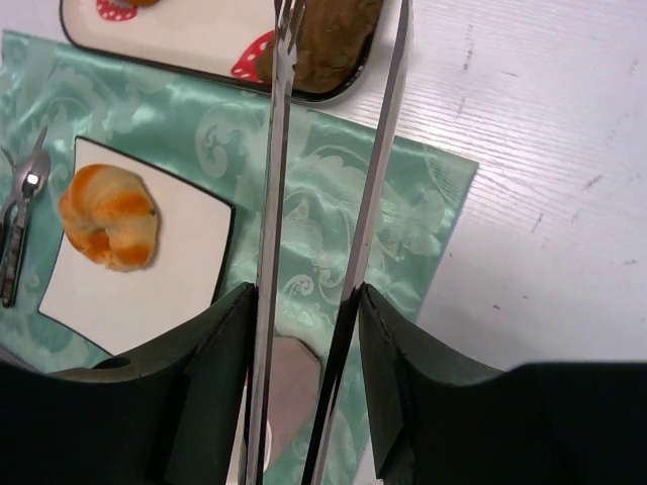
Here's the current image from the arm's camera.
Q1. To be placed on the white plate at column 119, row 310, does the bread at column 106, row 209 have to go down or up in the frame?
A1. Down.

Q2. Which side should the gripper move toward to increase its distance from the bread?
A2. Right.

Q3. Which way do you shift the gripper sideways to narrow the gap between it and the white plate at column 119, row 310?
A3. Left.

